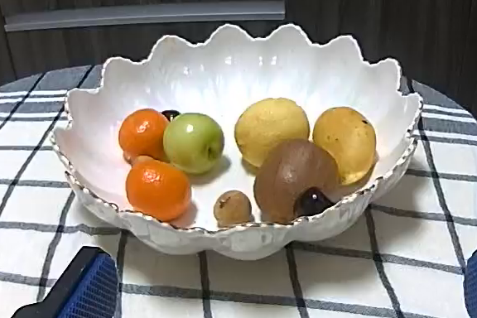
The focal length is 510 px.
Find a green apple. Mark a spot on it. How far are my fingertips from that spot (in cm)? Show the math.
Where the fingertips would meet: at (293, 252), depth ~ 12.9 cm
Green apple: at (194, 142), depth ~ 38.9 cm
Ahead = object depth - fingertip depth = 38.9 - 12.9 = 26.0 cm
Right of the fingertips ~ -7.4 cm
Down from the fingertips ~ -1.3 cm
Distance = sqrt(ahead**2 + right**2 + down**2) = sqrt(26.0**2 + (-7.4)**2 + (-1.3)**2) = 27.1 cm
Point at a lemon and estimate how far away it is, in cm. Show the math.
Pixel: (272, 132)
Edge pixels: (237, 147), (302, 108)
Span in pixels = sqrt((302 - 237)**2 + (147 - 108)**2) = 76 px
Actual span ~ 5.9 cm
Depth = focal length * actual span / span in pixels = 510 * 5.9 / 76 = 39.6 cm
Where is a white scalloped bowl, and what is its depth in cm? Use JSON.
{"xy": [246, 72], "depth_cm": 50.4}
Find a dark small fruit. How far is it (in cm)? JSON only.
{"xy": [314, 202], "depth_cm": 31.2}
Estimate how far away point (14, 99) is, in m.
0.54
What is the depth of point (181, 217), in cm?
36.8
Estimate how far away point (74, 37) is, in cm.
96.9
